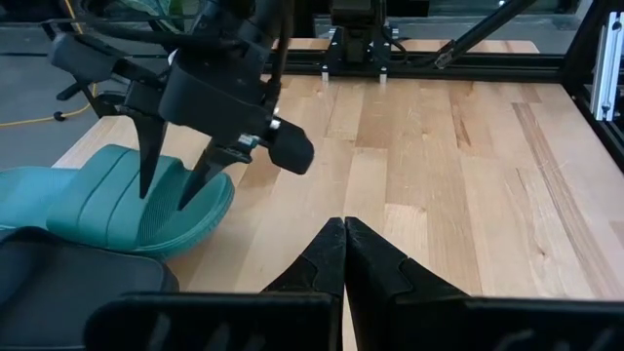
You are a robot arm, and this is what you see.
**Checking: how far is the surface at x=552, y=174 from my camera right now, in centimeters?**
38.9

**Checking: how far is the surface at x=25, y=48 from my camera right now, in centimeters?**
346.2

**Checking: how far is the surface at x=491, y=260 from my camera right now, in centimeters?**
31.0

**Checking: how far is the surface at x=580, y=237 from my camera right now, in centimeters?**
32.1

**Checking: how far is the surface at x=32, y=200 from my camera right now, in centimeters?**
31.3

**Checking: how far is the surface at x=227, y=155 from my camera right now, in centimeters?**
24.3

